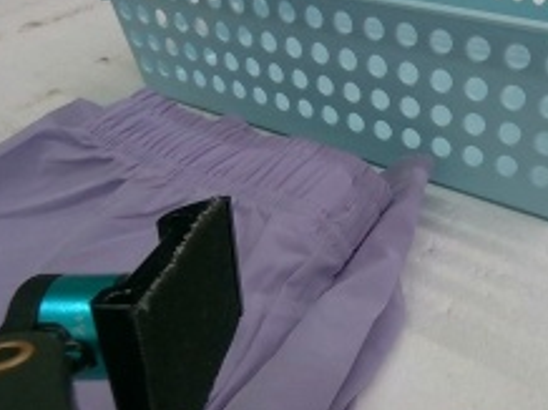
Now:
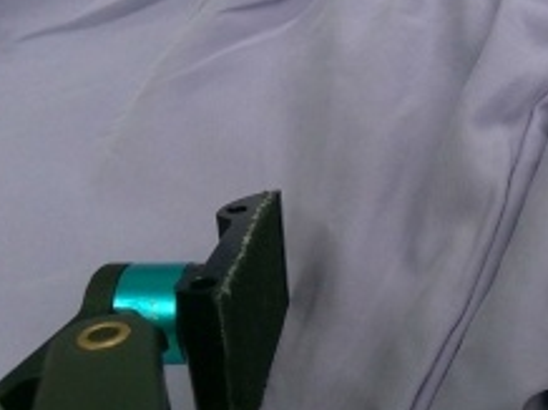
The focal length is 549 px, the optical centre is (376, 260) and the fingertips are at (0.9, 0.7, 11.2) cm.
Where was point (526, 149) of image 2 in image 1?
[275, 307]
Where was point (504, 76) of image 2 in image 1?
[260, 265]
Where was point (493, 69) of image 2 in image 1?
[255, 260]
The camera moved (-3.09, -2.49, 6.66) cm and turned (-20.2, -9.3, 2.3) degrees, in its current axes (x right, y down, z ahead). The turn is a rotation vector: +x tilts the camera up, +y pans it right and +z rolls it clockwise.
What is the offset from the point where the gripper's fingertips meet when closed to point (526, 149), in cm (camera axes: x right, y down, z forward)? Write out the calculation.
In image 1: (275, 307)
Lens distortion: small
Without the rotation = (275, 307) rotated by (20.2, 9.3, -2.3) degrees = (362, 113)
Parallax in x = 362 − 526 = -164 px
Pixels from centre = 362 − 376 = -14 px
Depth = (focal length × move right − pixels from centre × move ahead) / parallax = (549 × (-3.09) − (-14) × 6.66) / (-164) = (-1696.41 − (-93.24)) / (-164) = -1603.17 / (-164) = 9.8 cm
Right of the camera = (x − centre x) × depth / focal length = (526 − 376) × 9.8 / 549 = 2.7 cm
Down from the camera = (y − centre y) × depth / focal length = (149 − 260) × 9.8 / 549 = -2.0 cm
From the fingertips = (right, down, depth) − fingertips = (2.7, -2.0, 9.8) − (0.9, 0.7, 11.2) = (1.8, -2.7, -1.4) cm
Is that point where the fingertips would close? no
